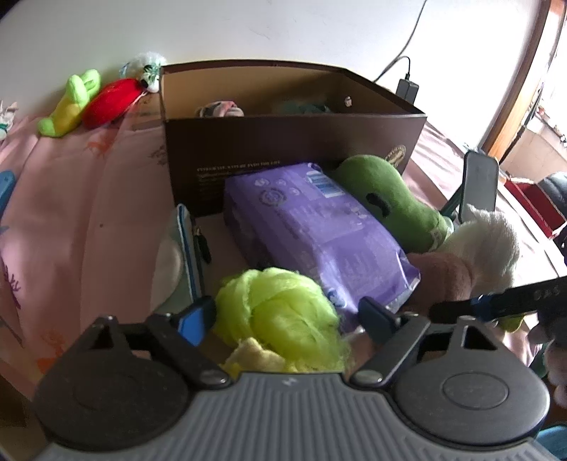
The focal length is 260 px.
Point to a neon yellow-green fluffy ball.

(x=280, y=312)

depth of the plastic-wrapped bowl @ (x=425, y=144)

This image doesn't seem to have a plastic-wrapped bowl in it.

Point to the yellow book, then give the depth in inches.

I don't see a yellow book.

Point to the pink bedsheet, then give the depth in inches.

(x=89, y=195), 10.2 inches

How far off is the purple soft packet @ (x=312, y=227) from whoever took this picture?

I'd say 7.2 inches.

